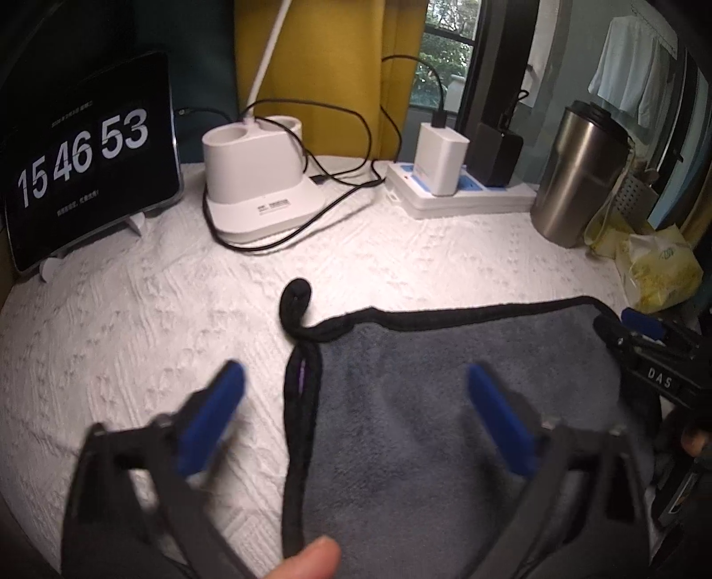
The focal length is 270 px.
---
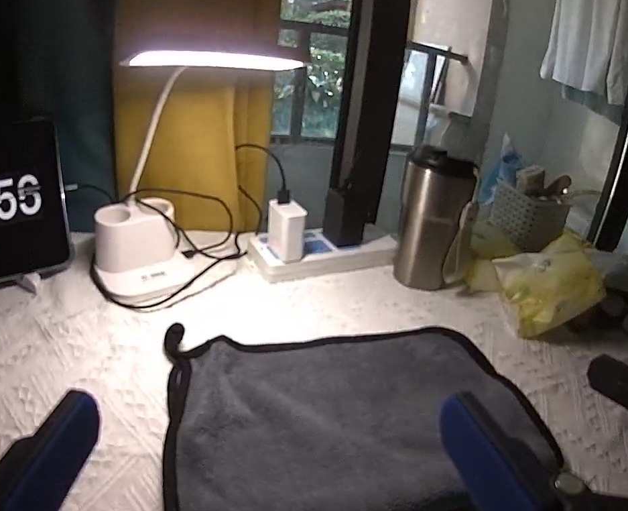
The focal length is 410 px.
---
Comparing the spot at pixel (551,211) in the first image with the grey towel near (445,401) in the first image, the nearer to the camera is the grey towel near (445,401) in the first image.
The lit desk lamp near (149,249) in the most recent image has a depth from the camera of forty-two centimetres.
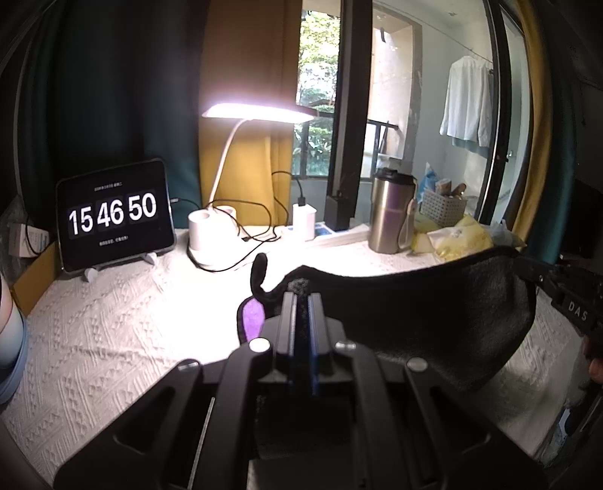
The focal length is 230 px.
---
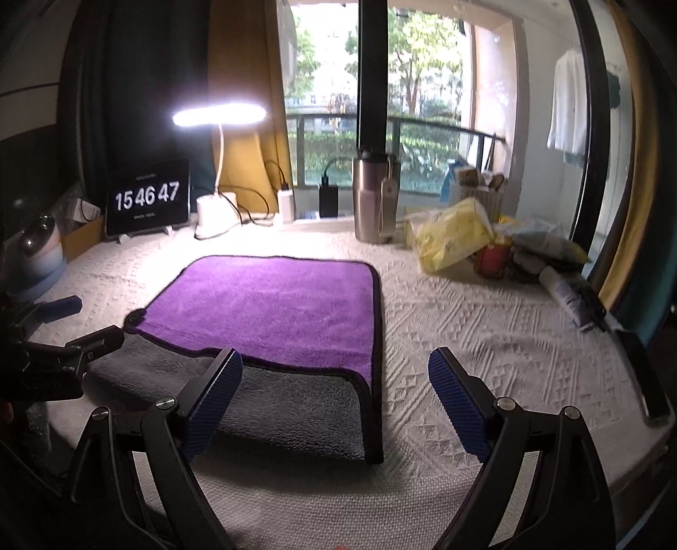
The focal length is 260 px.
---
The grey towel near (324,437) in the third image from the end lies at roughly twenty-seven centimetres from the camera.
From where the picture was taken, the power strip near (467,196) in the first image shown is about twenty-four centimetres away.
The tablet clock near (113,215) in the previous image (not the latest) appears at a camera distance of thirty-two centimetres.
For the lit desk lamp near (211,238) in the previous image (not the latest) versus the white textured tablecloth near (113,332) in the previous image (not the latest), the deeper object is the lit desk lamp.
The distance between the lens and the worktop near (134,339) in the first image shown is thirteen centimetres.
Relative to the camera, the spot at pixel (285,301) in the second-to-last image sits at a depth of eleven centimetres.
